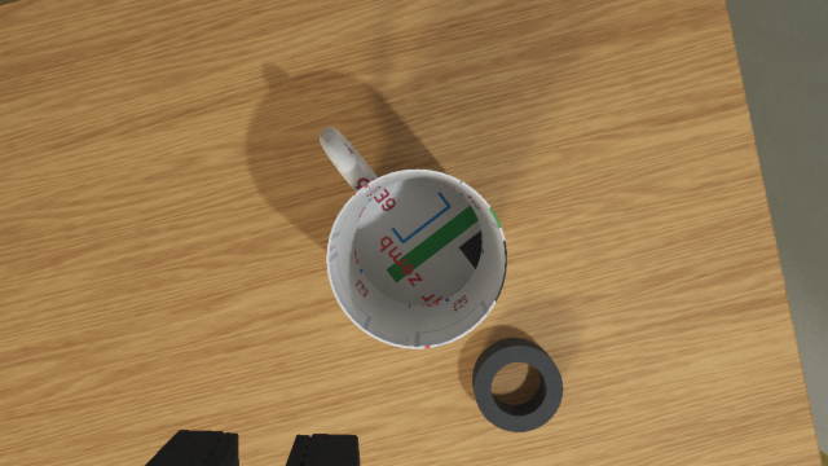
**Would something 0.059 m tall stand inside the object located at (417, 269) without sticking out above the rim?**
Yes

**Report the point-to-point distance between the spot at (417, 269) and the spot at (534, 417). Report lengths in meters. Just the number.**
0.110

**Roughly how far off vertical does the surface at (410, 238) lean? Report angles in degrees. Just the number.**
90

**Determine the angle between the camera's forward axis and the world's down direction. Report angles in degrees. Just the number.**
4

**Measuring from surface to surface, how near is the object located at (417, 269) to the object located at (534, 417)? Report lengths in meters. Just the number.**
0.038

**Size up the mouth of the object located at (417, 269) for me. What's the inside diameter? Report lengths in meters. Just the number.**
0.079

